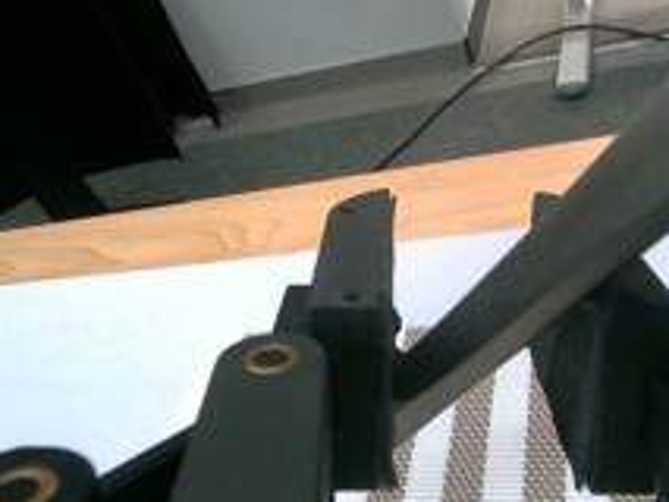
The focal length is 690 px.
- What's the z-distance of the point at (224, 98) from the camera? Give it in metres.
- Estimated at 1.98 m.
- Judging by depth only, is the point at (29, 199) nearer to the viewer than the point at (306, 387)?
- no
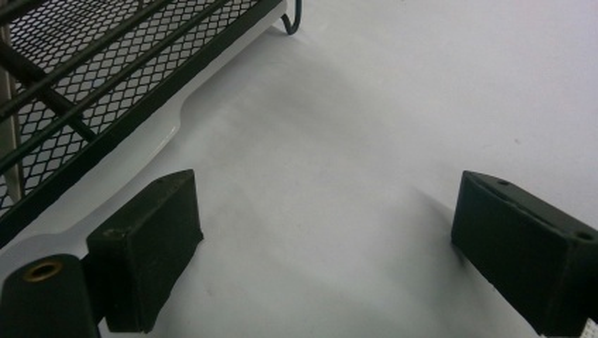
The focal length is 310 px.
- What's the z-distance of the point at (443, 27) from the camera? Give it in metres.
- Estimated at 0.15 m.
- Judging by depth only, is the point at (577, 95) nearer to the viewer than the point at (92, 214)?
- no
